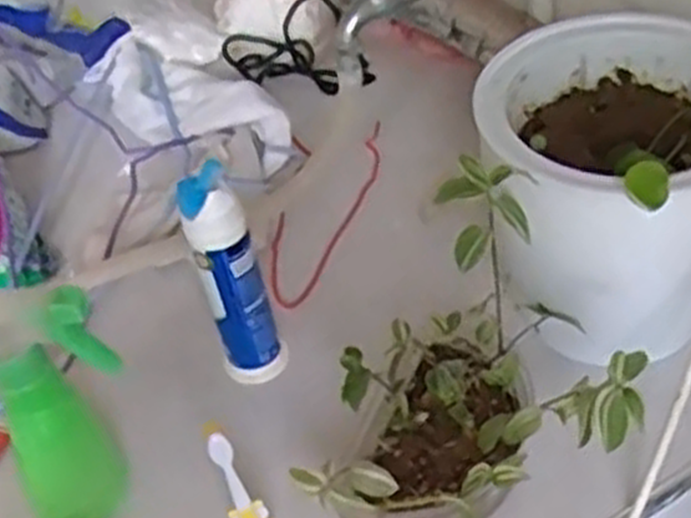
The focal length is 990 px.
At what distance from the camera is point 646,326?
2.037 ft

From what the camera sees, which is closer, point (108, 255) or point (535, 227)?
point (535, 227)

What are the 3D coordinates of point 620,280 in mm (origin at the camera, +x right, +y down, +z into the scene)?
(166, 13, 592)

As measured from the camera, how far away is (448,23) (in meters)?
0.879

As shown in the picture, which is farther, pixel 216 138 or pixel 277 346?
pixel 216 138

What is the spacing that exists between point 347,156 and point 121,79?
286mm

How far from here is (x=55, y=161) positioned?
0.921m

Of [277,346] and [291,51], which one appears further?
[291,51]

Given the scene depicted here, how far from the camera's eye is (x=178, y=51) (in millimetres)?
1018

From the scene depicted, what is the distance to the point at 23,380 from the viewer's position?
56.2 centimetres

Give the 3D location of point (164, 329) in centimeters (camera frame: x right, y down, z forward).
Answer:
(-13.7, 5.4, 76.3)

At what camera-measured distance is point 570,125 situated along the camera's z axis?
0.652 meters

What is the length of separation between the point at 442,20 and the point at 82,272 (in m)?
0.378

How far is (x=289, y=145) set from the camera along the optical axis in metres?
0.858

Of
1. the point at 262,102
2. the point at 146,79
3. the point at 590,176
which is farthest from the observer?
the point at 146,79

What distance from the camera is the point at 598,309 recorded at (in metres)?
0.617

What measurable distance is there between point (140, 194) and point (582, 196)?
41.6 centimetres

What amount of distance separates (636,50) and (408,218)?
228 mm

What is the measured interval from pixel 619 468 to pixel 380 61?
1.640 feet

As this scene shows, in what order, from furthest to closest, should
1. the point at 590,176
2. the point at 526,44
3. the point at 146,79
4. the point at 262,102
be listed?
the point at 146,79 > the point at 262,102 > the point at 526,44 > the point at 590,176

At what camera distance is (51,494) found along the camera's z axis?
0.608 metres

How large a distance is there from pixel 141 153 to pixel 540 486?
446 mm

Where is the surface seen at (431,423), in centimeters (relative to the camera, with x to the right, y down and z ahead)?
(5.3, 10.3, 61.3)
